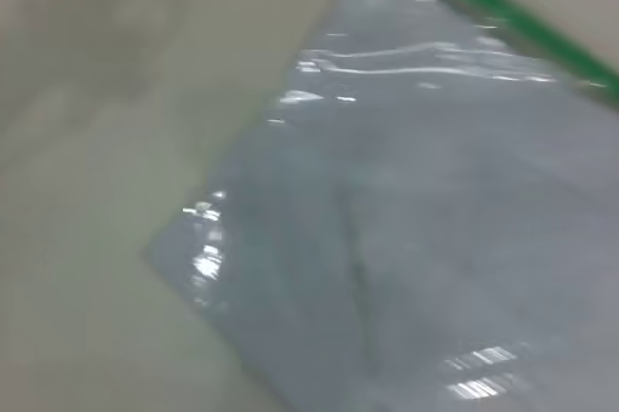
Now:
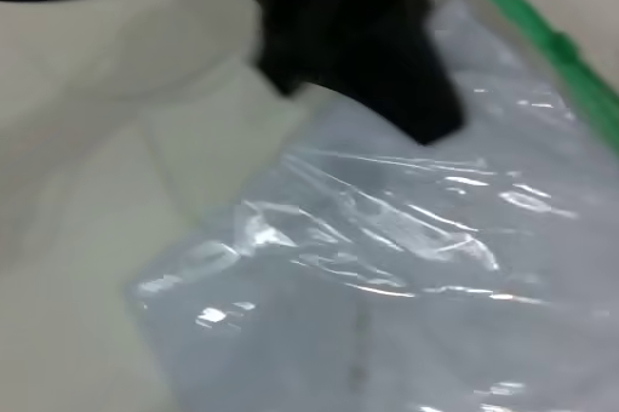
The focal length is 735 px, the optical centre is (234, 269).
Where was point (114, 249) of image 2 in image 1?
[134, 170]
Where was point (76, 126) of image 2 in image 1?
[90, 75]
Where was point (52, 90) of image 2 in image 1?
[66, 49]
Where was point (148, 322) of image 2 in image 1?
[169, 225]
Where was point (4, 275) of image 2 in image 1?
[44, 207]
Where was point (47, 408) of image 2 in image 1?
[94, 307]
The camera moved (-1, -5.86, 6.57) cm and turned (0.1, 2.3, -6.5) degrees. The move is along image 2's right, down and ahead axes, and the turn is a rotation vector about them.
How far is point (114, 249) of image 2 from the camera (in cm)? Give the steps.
In image 1: (134, 170)
Lens distortion: small
Without the rotation = (134, 170) rotated by (-0.1, -2.3, 6.5) degrees = (116, 158)
Disparity in y = 158 - 249 = -91 px
Pixels from centre = 158 - 269 = -111 px
Depth = (focal length · move down - pixels from centre · move ahead) / disparity = (735 · (-5.86) - (-111) · 6.57) / (-91) = (-4307.1 - (-729.27)) / (-91) = -3577.83 / (-91) = 39.3 cm
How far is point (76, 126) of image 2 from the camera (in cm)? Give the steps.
In image 1: (90, 75)
Lens distortion: small
Without the rotation = (90, 75) rotated by (-0.1, -2.3, 6.5) degrees = (82, 58)
Disparity in y = 58 - 126 = -68 px
Pixels from centre = 58 - 269 = -211 px
Depth = (focal length · move down - pixels from centre · move ahead) / disparity = (735 · (-5.86) - (-211) · 6.57) / (-68) = (-4307.1 - (-1386.27)) / (-68) = -2920.83 / (-68) = 43.0 cm
